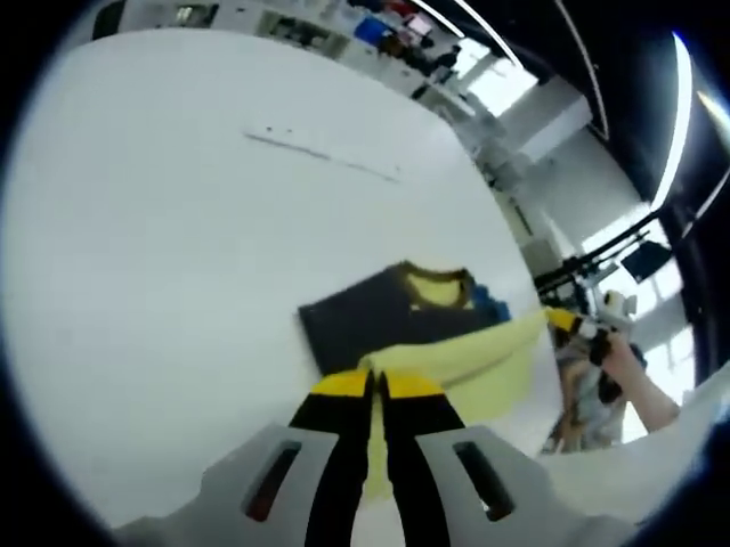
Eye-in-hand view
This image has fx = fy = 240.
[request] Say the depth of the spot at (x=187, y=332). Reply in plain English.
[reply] Looks like 13.6 cm.
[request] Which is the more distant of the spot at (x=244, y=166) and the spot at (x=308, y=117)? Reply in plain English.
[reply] Looks like the spot at (x=308, y=117).
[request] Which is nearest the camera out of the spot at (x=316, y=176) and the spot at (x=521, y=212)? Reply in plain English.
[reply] Looks like the spot at (x=316, y=176).
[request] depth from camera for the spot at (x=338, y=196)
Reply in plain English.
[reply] Approximately 29.3 cm.
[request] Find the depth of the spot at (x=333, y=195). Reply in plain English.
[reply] About 28.9 cm from the camera.
